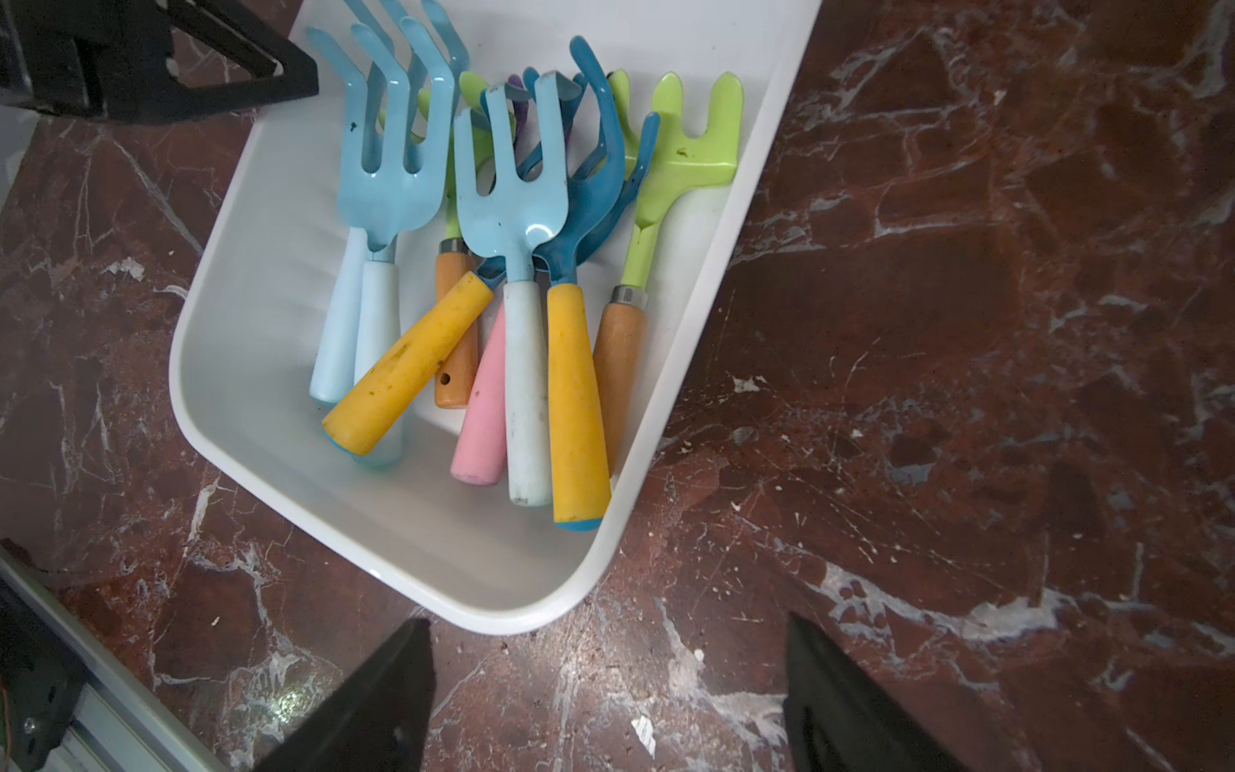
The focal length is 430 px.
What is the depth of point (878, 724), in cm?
6.4
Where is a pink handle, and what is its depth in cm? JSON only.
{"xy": [478, 462], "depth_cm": 21.6}
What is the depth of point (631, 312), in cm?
20.7
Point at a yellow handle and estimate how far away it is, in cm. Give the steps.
Position in the image: (379, 397)
Edge pixels: (338, 443), (486, 286)
Size in the image = √((486 - 338)² + (443 - 286)²) = 216 px
Actual size ≈ 9.9 cm
Distance from the camera = focal length · actual size / size in the image = 430 · 9.9 / 216 = 19.7 cm
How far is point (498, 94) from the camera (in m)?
0.210
